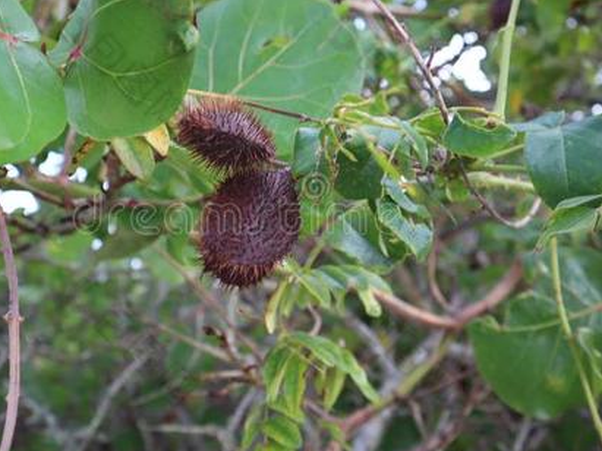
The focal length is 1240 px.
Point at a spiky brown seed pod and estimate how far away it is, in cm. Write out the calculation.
Pixel: (249, 226)
Edges: (220, 280), (284, 169)
Span in the image = sqrt((284 - 220)^2 + (280 - 169)^2) = 128 px
Physical span: about 7.1 cm
Distance from the camera = focal length * physical span / span in the image = 1240 * 7.1 / 128 = 68.8 cm
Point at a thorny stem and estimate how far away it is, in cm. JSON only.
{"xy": [399, 34], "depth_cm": 75.1}
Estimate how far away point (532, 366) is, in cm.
90.5
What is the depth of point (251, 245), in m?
0.68
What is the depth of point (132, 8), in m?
0.63
